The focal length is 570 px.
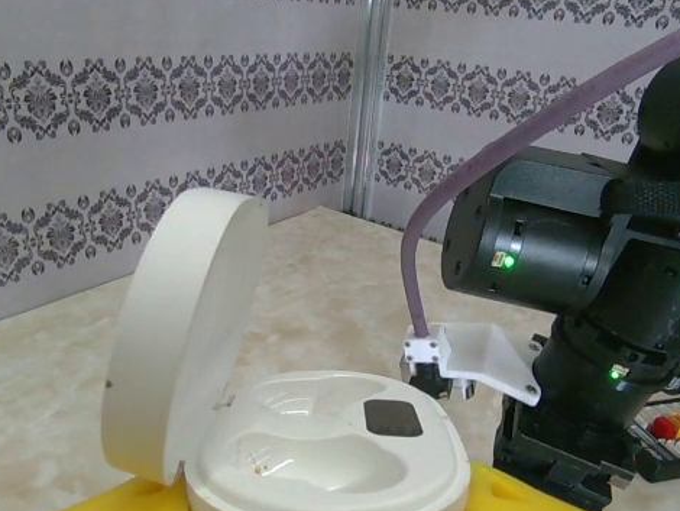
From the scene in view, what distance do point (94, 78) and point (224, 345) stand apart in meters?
0.568

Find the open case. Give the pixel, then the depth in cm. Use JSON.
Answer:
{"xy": [329, 478], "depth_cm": 7.4}

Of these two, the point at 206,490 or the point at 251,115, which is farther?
the point at 251,115

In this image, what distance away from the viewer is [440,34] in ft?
2.755

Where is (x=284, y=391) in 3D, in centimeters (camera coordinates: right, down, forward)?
(-0.9, 2.3, 9.4)

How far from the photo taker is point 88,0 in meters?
0.541

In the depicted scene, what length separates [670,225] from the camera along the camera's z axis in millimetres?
246

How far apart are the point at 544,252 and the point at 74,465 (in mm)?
341

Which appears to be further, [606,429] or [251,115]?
[251,115]

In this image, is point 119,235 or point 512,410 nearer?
point 512,410

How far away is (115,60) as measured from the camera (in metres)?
0.580

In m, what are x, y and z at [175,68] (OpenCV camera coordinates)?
(-0.184, -0.208, 0.642)

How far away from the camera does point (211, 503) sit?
6.4cm

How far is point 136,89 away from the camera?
60.9 centimetres

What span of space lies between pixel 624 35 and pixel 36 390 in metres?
0.745

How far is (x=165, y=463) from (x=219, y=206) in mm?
32

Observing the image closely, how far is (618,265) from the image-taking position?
0.855ft

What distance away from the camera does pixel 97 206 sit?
60.6 centimetres
